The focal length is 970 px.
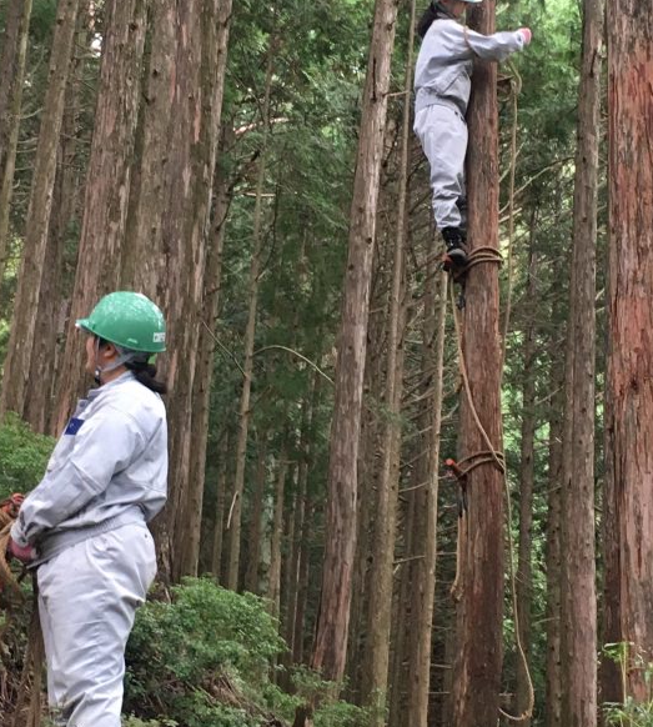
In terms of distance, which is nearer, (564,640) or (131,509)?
(131,509)

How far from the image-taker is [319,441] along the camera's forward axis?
22052mm

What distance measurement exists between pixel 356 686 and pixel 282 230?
10066 millimetres

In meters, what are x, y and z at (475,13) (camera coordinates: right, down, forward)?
(0.81, -1.91, 5.29)

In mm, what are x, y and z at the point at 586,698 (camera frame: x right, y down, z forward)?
(3256, 4203, 12127)

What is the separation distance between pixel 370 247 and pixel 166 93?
5.00 meters

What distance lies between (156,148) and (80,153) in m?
14.7

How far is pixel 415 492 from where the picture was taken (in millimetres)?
23630

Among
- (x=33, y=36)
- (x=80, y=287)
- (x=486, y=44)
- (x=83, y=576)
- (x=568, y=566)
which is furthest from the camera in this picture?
(x=33, y=36)

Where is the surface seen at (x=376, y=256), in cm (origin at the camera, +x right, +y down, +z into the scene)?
(101, -217, 1971)

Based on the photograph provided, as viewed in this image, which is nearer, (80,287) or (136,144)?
(80,287)

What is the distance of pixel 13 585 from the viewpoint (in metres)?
3.91

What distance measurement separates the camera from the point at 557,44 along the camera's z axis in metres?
19.2

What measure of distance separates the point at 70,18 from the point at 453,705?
12546mm

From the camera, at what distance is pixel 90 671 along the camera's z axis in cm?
356

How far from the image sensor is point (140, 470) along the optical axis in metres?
3.79

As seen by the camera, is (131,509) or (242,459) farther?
(242,459)

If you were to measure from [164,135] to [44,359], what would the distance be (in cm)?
943

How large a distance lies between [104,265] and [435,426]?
8018 mm

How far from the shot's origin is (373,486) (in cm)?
2226

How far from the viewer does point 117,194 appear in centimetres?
1083

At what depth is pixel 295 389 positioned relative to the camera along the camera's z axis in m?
18.8

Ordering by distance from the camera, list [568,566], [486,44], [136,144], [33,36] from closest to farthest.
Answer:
[486,44] → [568,566] → [136,144] → [33,36]
